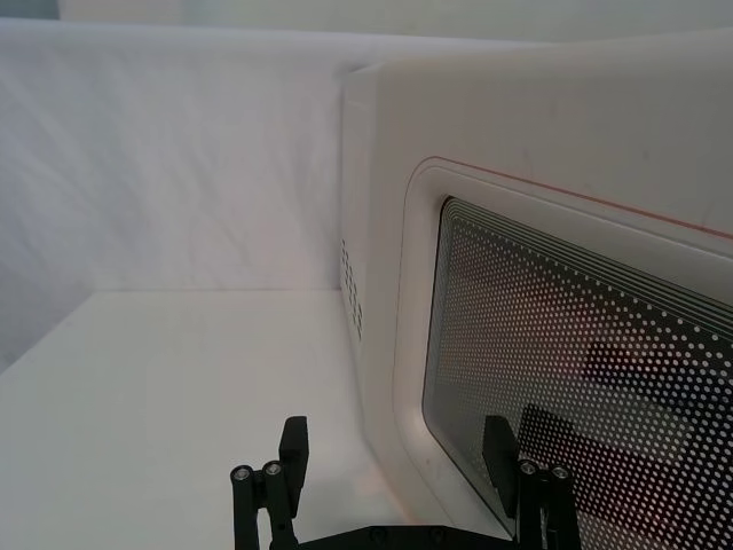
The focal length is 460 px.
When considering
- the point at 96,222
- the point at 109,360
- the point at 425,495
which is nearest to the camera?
the point at 425,495

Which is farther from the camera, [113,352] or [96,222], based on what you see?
[96,222]

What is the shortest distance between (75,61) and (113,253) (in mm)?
201

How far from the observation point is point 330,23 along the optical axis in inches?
19.41

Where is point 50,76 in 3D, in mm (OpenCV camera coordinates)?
(-314, -196, 441)

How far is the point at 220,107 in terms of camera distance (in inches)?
18.44

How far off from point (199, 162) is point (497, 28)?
39.5cm

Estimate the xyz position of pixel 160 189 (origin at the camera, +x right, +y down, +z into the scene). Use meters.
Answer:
(-0.230, -0.094, 0.495)

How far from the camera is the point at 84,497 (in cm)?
26.2

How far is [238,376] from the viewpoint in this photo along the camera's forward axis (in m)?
0.384

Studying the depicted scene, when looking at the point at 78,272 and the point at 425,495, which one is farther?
the point at 78,272

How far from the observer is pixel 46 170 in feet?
1.556

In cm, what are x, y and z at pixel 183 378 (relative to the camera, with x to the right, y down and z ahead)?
(-15.6, 8.6, 37.8)

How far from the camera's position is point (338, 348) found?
0.430 m

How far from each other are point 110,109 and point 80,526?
0.388 meters

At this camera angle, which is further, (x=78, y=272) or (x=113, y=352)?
(x=78, y=272)

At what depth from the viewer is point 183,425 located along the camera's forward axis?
0.323 metres

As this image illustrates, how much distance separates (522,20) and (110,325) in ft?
1.978

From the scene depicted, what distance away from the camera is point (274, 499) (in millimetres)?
148

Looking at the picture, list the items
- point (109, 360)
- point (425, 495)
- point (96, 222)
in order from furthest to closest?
1. point (96, 222)
2. point (109, 360)
3. point (425, 495)

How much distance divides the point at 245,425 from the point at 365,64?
36.6 centimetres

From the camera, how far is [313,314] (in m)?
0.497

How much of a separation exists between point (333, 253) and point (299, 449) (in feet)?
1.298
